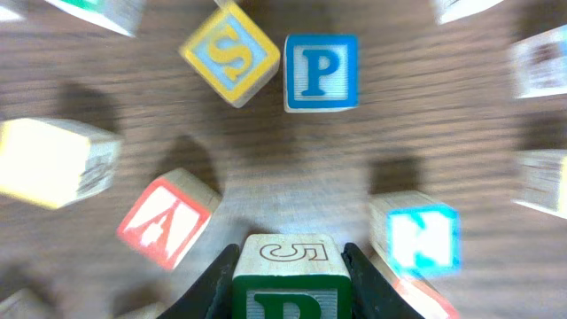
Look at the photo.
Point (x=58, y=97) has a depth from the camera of 0.146 m.
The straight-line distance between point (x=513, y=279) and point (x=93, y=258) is 0.240 m.
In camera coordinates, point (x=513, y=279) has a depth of 0.168 m.
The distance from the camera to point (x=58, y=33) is 0.143 m.
